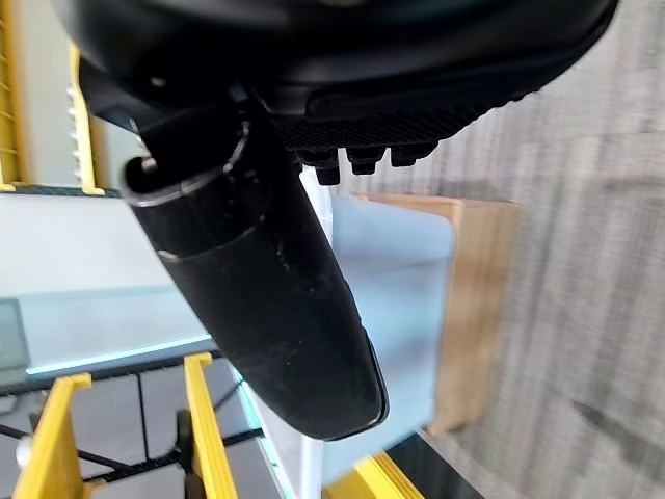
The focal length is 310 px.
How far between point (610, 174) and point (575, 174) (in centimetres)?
5.3

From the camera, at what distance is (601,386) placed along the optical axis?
21.76 inches

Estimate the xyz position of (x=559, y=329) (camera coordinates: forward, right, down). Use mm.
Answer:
(608, 438, 135)

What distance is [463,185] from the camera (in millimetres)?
777

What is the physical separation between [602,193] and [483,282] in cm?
24.3

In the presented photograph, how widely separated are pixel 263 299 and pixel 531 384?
30.56 inches

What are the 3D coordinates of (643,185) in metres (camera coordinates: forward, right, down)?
(0.491, 0.488, -0.114)

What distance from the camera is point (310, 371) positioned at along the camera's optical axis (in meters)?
0.07

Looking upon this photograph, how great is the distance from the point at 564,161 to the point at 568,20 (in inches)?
27.23

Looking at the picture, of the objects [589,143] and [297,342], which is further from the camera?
[589,143]

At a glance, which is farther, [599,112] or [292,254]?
[599,112]

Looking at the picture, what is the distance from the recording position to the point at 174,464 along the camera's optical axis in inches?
41.69

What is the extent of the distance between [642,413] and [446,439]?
0.47 meters

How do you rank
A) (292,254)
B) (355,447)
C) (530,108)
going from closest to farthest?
1. (292,254)
2. (355,447)
3. (530,108)

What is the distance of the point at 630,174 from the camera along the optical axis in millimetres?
505

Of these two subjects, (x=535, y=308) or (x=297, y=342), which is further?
(x=535, y=308)

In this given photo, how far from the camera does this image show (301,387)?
74mm

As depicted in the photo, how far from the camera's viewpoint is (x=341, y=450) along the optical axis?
1.572ft

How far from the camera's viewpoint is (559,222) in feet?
1.97

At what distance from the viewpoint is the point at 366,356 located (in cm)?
7.9

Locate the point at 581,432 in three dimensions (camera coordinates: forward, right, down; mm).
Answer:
(581, 462, 323)

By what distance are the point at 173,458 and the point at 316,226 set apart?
4.300 ft

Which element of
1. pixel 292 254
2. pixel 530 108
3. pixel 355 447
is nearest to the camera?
pixel 292 254
